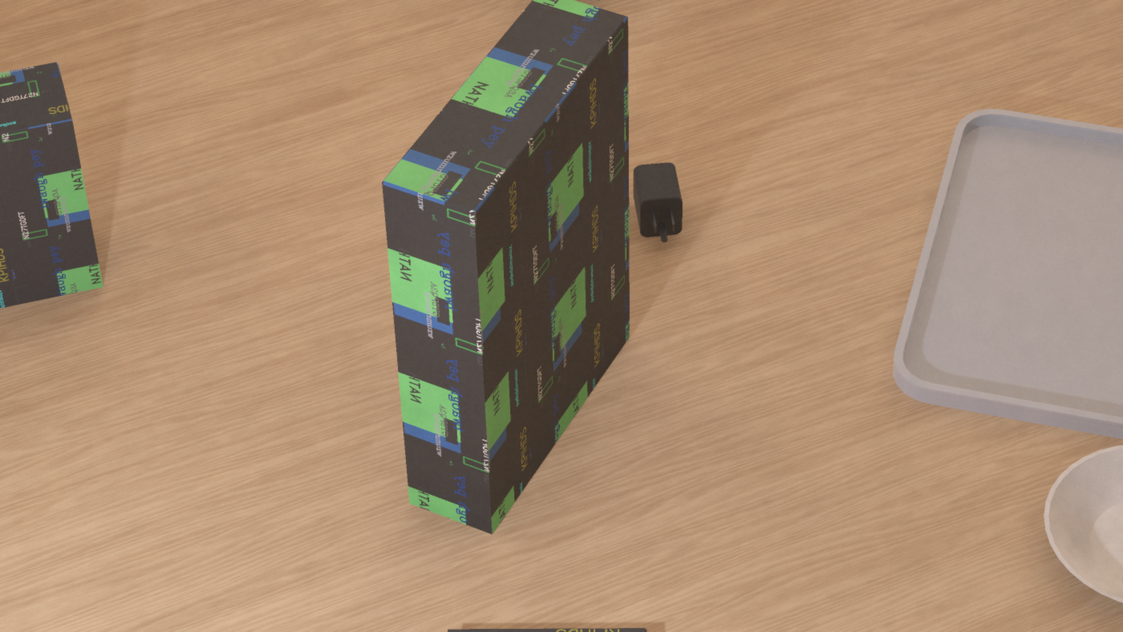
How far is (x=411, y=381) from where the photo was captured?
5.802 ft

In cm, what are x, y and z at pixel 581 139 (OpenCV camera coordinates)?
(1.3, -10.9, 175.8)

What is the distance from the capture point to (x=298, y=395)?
192.7cm

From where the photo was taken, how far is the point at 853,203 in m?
2.054

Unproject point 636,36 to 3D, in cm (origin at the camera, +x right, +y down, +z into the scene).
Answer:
(5.8, -21.6, 219.6)

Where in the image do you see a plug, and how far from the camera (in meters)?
(658, 200), 2.008 meters

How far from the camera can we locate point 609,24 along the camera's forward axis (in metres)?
1.758

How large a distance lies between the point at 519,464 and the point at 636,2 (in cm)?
52.4

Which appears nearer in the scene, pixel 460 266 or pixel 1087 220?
pixel 460 266

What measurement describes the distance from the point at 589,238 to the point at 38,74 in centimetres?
40.5

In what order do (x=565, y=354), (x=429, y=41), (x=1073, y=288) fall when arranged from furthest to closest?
1. (x=429, y=41)
2. (x=1073, y=288)
3. (x=565, y=354)

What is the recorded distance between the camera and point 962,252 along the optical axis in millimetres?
2011

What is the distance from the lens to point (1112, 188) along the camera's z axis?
2.056 meters

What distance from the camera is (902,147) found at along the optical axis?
82.56 inches

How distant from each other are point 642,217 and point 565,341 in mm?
202

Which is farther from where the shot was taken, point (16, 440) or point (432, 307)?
point (16, 440)

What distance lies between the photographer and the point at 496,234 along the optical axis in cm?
167.8

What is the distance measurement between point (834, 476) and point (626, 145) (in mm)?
256
